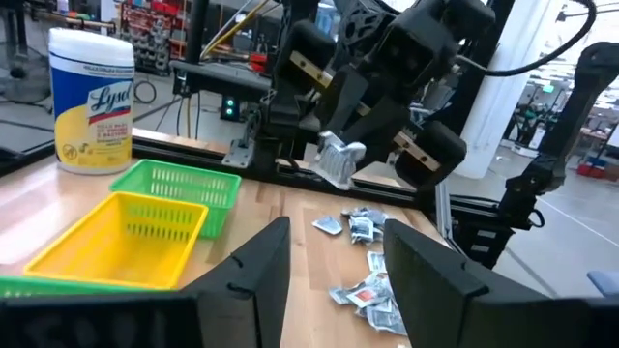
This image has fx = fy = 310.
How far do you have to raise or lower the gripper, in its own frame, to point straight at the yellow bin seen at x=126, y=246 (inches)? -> down 5.9
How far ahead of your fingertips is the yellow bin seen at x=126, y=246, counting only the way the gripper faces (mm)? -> 224
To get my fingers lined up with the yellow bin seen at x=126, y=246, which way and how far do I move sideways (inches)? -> left 9.2
